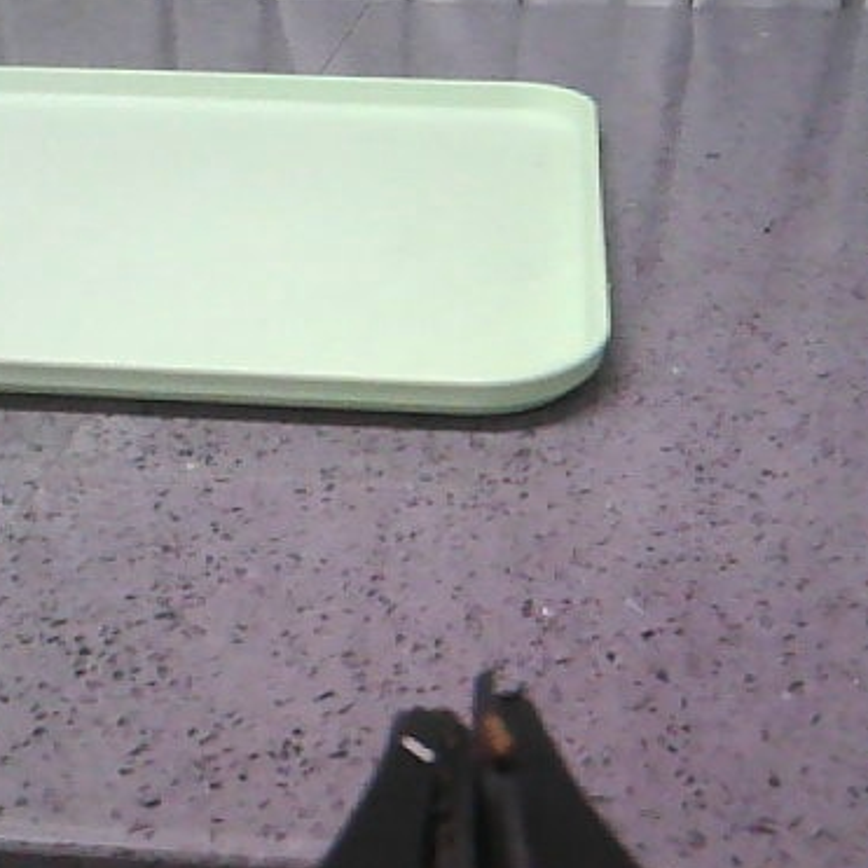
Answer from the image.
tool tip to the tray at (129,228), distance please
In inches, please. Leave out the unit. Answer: 12.2
